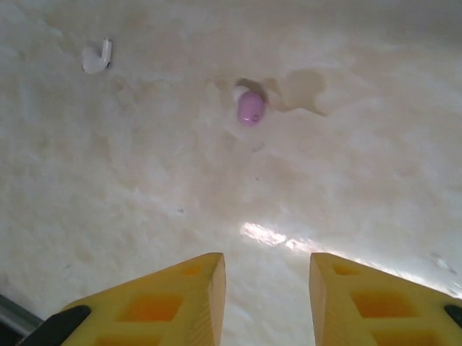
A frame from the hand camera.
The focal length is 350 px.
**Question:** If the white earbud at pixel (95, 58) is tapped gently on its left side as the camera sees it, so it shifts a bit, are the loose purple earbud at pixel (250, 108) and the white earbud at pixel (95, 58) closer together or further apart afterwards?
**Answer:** closer together

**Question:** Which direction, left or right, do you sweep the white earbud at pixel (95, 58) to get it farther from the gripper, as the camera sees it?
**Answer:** left

